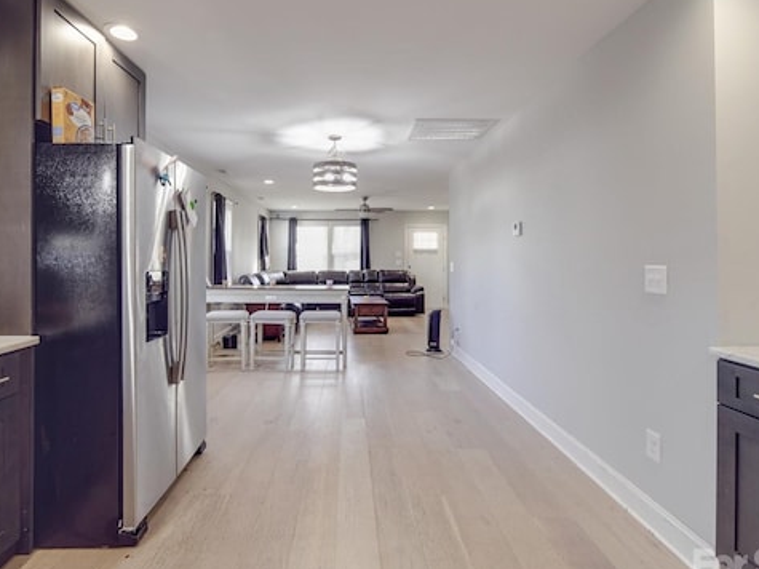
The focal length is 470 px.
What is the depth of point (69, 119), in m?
2.125
